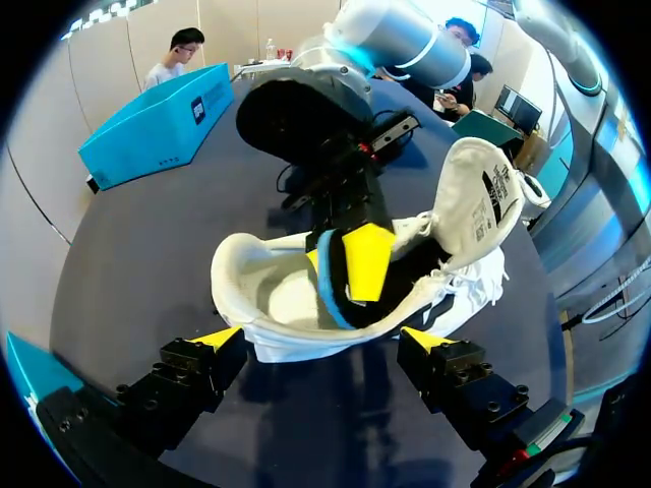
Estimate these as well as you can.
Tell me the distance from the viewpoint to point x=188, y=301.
19.6cm
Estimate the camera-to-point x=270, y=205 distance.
27.0cm
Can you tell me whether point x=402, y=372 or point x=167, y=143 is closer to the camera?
Point x=402, y=372
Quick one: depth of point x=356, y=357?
17.9cm
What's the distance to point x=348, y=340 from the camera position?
11.0cm
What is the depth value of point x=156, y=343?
16.6cm
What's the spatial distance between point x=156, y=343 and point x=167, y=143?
32.6cm
